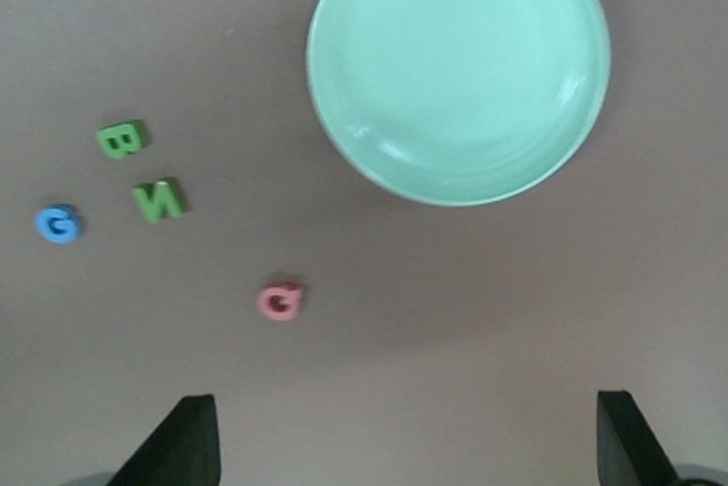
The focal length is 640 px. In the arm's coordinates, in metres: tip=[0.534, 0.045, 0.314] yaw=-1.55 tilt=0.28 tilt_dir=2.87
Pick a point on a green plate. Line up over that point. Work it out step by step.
Green plate: at (458, 58)
Going straight down, the gripper lands at: (465, 88)
Error right in the image ~ -0.005 m
Error up in the image ~ 0.021 m
Image right, in the arm's axes = (cos(yaw), sin(yaw)) = (cos(-1.55), sin(-1.55)) = (0.021, -1.000)
Image up, in the arm's axes = (-sin(yaw), cos(yaw)) = (1.000, 0.021)
Move = error right * image right + error up * image up = -0.005 * (0.021, -1.000) + 0.021 * (1.000, 0.021) = (0.021, 0.005) m
Goal = tip + move = (0.534, 0.045) + (0.021, 0.005) = (0.555, 0.050) m
Length of the move = sqrt(0.021**2 + 0.005**2) = 0.022 m
Lined up before the move (within 0.02 m)? 0.022 >= 0.02, so no
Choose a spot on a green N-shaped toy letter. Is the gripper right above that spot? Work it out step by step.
Green N-shaped toy letter: at (160, 199)
Going straight down, the gripper lands at: (465, 88)
Error right in the image ~ -0.238 m
Error up in the image ~ -0.089 m
Image right, in the arm's axes = (cos(yaw), sin(yaw)) = (cos(-1.55), sin(-1.55)) = (0.021, -1.000)
Image up, in the arm's axes = (-sin(yaw), cos(yaw)) = (1.000, 0.021)
Move = error right * image right + error up * image up = -0.238 * (0.021, -1.000) + (-0.089) * (1.000, 0.021) = (-0.094, 0.236) m
Goal = tip + move = (0.534, 0.045) + (-0.094, 0.236) = (0.440, 0.281) m
Length of the move = sqrt((-0.094)**2 + 0.236**2) = 0.254 m
Lined up (within 0.02 m)? 0.254 >= 0.02, so no
